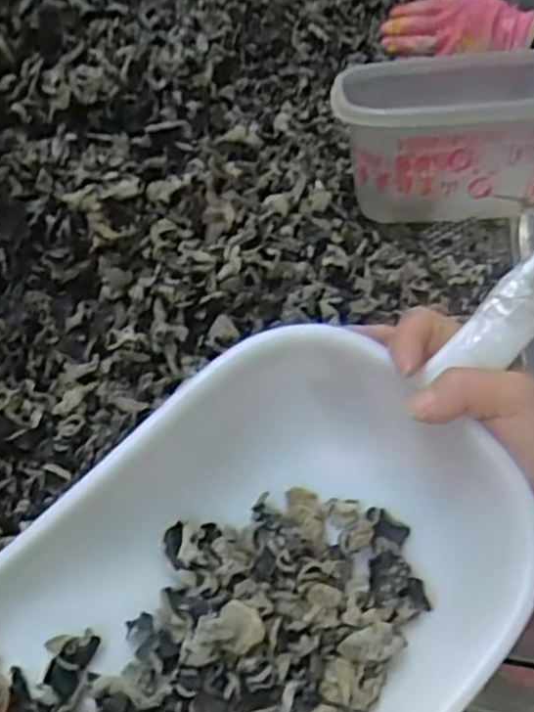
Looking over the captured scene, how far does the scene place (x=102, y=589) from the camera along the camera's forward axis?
33.6 centimetres

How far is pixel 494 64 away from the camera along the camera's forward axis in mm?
614

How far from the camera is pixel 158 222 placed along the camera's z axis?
0.426 m

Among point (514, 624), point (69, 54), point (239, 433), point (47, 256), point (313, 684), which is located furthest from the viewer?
point (69, 54)

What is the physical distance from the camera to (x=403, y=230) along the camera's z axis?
0.590m

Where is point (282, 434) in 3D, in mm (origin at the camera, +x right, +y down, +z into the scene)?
(8, 40, 355)

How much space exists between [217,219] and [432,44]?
19.56 inches

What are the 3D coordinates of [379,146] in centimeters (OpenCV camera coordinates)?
(8.5, -15.7, 53.0)

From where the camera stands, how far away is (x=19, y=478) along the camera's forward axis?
0.372 m

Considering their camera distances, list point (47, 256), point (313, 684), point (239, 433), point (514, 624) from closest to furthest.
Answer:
point (514, 624)
point (313, 684)
point (239, 433)
point (47, 256)

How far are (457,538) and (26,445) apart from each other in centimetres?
22.4

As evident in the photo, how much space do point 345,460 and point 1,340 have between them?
0.655 ft

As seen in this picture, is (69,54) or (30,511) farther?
(69,54)

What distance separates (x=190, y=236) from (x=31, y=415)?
143 millimetres

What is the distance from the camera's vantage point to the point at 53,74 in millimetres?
412

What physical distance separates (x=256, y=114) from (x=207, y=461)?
0.368 m

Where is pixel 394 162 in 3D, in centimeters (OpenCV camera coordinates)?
(9.7, -14.7, 53.7)

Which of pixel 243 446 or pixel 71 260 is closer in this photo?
pixel 243 446

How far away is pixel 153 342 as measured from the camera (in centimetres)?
41.6

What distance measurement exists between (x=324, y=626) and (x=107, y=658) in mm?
102

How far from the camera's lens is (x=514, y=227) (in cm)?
58.1

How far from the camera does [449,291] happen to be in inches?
20.99

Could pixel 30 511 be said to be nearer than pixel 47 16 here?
Yes
